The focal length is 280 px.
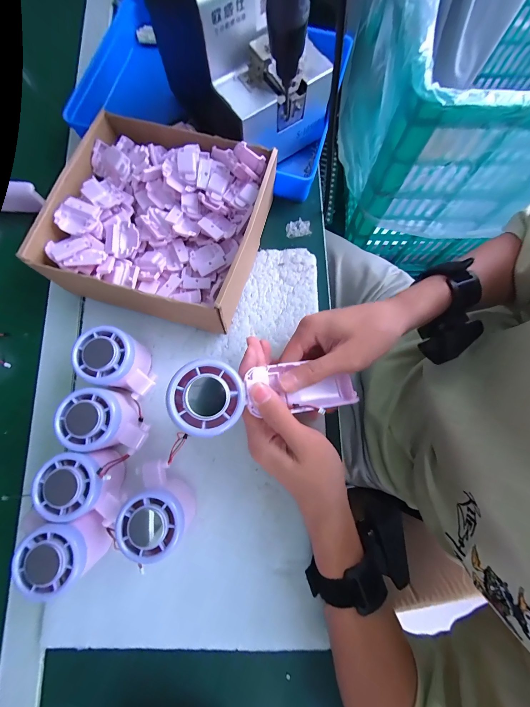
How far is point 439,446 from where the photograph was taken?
26.5cm

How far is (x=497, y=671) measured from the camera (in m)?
0.20

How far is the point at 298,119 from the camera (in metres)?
0.32

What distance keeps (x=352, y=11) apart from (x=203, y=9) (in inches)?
16.47

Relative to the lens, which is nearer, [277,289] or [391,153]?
[277,289]

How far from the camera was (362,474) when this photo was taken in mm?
455

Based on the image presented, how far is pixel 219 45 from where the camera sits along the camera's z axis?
0.877ft

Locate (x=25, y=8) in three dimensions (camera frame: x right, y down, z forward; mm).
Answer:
(-675, -974, 786)

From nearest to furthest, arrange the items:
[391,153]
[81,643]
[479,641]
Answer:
[479,641] → [81,643] → [391,153]

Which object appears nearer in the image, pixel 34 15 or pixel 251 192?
pixel 251 192

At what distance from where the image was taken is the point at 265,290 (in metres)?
0.33

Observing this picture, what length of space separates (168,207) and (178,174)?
0.114 feet

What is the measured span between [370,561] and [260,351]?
205 mm

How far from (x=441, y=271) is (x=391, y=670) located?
0.34 meters

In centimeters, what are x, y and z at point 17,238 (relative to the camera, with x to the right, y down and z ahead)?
(-36.8, -17.0, 41.4)

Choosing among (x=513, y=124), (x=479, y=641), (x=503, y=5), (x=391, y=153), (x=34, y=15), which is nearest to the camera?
(x=479, y=641)

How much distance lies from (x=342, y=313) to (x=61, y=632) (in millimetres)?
397

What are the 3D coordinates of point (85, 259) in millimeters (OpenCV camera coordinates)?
(-175, -92, 272)

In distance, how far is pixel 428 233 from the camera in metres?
0.54

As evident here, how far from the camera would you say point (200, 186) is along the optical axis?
0.30m

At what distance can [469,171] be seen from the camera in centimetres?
40.8

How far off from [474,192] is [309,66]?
32.7 cm

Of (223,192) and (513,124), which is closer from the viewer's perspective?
(223,192)
